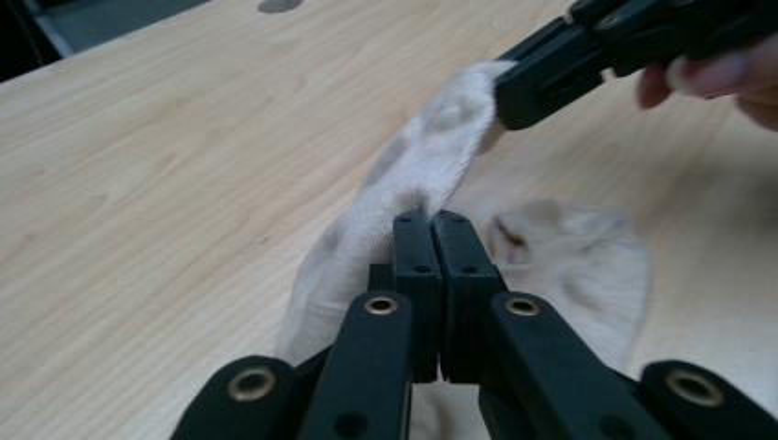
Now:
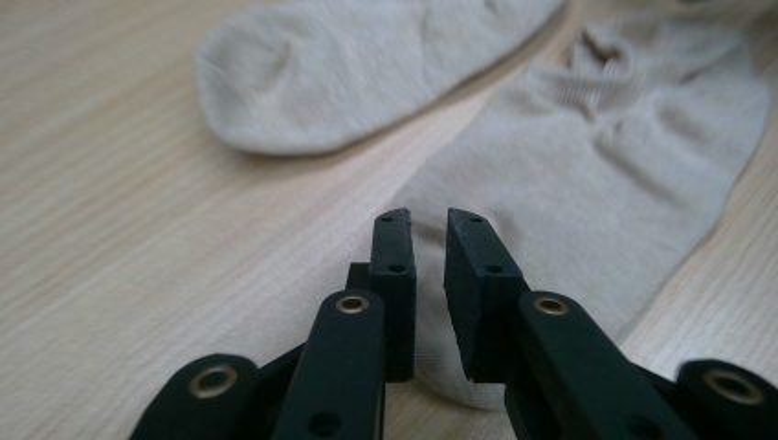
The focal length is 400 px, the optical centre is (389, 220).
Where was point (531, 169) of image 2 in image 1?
hidden
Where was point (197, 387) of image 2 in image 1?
on the gripper
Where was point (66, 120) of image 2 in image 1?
[74, 355]
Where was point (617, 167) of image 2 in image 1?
hidden
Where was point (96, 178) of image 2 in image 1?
[99, 413]
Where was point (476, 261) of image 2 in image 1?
on the gripper
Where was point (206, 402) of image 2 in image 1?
on the gripper
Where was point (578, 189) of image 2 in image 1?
hidden
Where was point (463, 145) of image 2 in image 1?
hidden
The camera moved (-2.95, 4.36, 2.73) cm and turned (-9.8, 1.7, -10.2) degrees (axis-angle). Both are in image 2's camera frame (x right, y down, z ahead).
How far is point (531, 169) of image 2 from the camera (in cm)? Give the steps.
In image 1: hidden, so can't triangulate
Depth ≈ 13.8 cm
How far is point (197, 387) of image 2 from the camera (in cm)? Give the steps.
In image 1: it moves with the camera, so can't triangulate
Depth ≈ 5.3 cm
